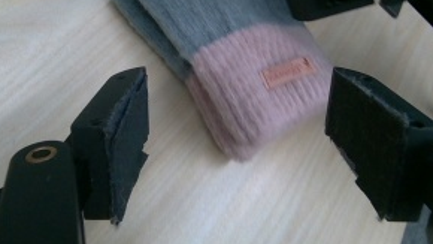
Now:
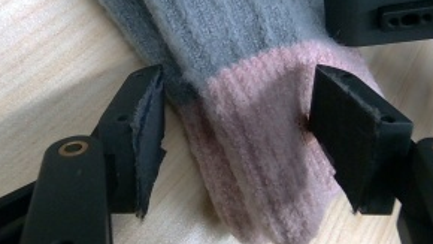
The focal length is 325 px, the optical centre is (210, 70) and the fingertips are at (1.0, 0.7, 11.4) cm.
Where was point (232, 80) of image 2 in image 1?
[207, 52]
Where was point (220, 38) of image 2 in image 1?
[200, 31]
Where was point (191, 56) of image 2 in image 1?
[183, 44]
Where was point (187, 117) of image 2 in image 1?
[190, 85]
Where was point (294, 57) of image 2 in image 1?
[252, 34]
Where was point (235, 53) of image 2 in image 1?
[210, 38]
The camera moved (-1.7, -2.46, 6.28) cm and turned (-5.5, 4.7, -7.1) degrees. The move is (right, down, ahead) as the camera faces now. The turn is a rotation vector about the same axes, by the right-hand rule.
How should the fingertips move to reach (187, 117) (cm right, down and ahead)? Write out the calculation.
Same point in image 1: (190, 85)
Lens distortion: small
Corrected for the turn = (190, 85) rotated by (5.5, -4.7, 7.1) degrees = (163, 50)
Disparity in y = 50 - 117 = -67 px
Pixels from centre = 50 - 70 = -20 px
Depth = (focal length * move down - pixels from centre * move ahead) / disparity = (325 * (-2.46) - (-20) * 6.28) / (-67) = (-799.5 - (-125.6)) / (-67) = -673.9 / (-67) = 10.1 cm
Right of the camera = (x - centre x) * depth / focal length = (187 - 210) * 10.1 / 325 = -0.7 cm
Down from the camera = (y - centre y) * depth / focal length = (117 - 70) * 10.1 / 325 = 1.5 cm
From the fingertips = (right, down, depth) - fingertips = (-0.7, 1.5, 10.1) - (1.0, 0.7, 11.4) = (-1.7, 0.8, -1.3) cm
Between the fingers? yes
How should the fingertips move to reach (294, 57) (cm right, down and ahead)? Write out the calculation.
Same point in image 1: (252, 34)
Lens distortion: small
Corrected for the turn = (252, 34) rotated by (5.5, -4.7, 7.1) degrees = (232, 6)
Disparity in x = 232 - 294 = -62 px
Pixels from centre = 232 - 210 = 22 px
Depth = (focal length * move right - pixels from centre * move ahead) / disparity = (325 * (-1.7) - 22 * 6.28) / (-62) = (-552.5 - 138.16) / (-62) = -690.66 / (-62) = 11.1 cm
Right of the camera = (x - centre x) * depth / focal length = (294 - 210) * 11.1 / 325 = 2.9 cm
Down from the camera = (y - centre y) * depth / focal length = (57 - 70) * 11.1 / 325 = -0.4 cm
From the fingertips = (right, down, depth) - fingertips = (2.9, -0.4, 11.1) - (1.0, 0.7, 11.4) = (1.9, -1.1, -0.3) cm
Between the fingers? maybe
